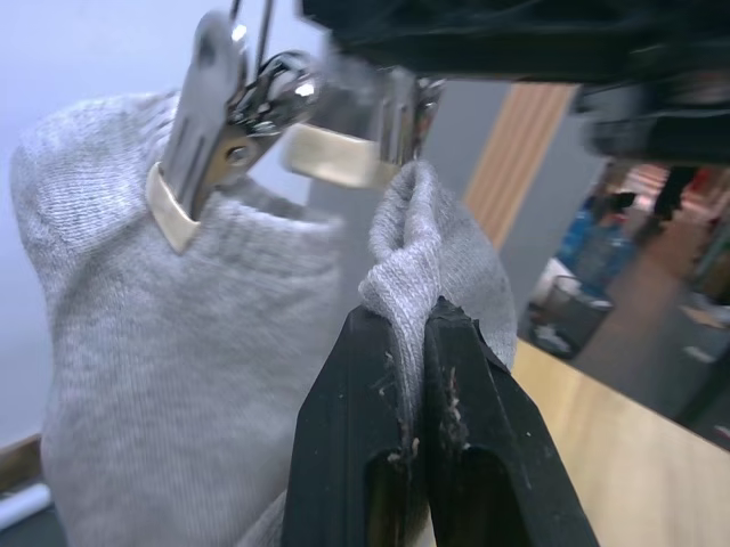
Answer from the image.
The range from the camera to pixel 149,354 is 4 inches.
The camera is separated from pixel 532,148 by 14 inches.
The camera is separated from pixel 83,304 by 4 inches.
